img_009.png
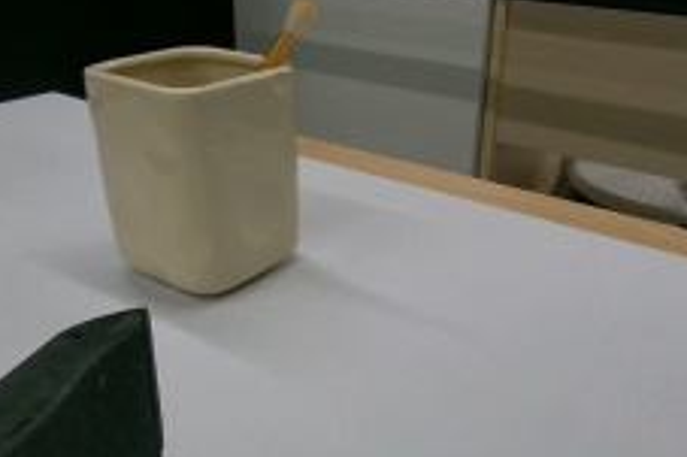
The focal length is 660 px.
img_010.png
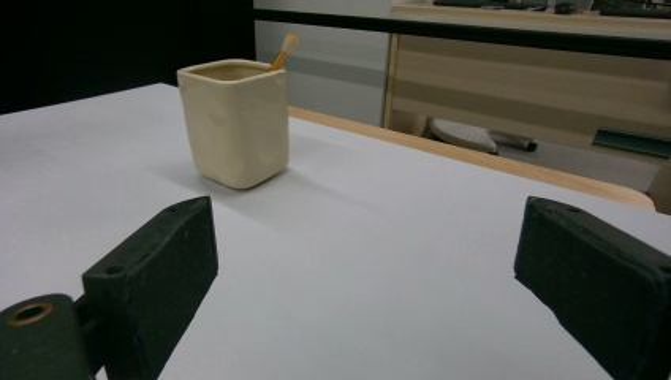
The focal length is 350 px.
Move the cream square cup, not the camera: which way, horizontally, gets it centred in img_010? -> right
